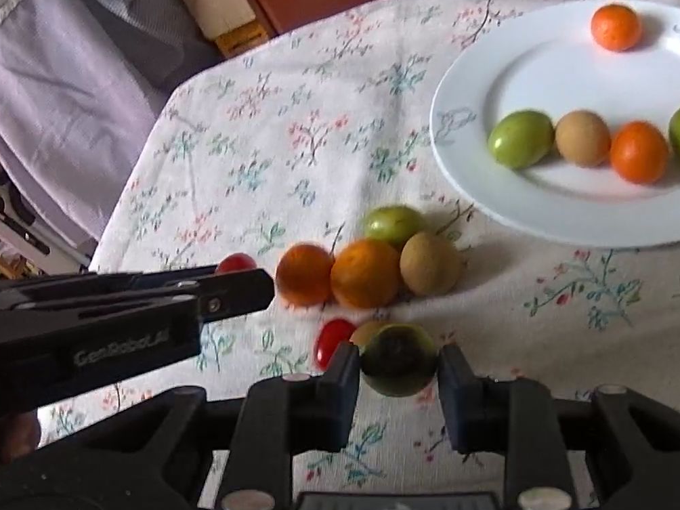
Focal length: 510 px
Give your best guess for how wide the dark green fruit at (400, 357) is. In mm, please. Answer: 22mm or so.
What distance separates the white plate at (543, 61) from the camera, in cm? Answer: Maybe 30cm.
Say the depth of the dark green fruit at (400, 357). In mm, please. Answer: It's roughly 140mm from the lens.
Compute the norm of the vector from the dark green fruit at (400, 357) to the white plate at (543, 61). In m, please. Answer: roughly 0.24m
